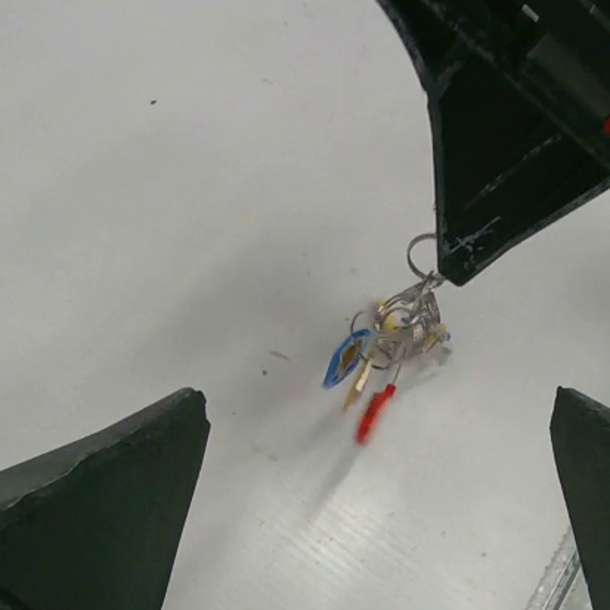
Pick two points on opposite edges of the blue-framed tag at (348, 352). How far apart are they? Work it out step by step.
Actual size ~ 4.7 cm
Opposite edges: (331, 388), (360, 329)
Size in pixels = sqrt((360 - 331)**2 + (388 - 329)**2) = 66 px
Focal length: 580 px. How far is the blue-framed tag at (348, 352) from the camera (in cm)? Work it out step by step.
Depth = focal length * actual size / size in pixels = 580 * 4.7 / 66 = 41.3 cm
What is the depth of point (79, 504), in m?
0.086
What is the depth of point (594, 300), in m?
0.477
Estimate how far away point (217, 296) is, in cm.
42.4
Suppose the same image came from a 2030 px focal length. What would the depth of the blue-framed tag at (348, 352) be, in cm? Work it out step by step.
Depth = focal length * actual size / size in pixels = 2030 * 4.7 / 66 = 144.6 cm
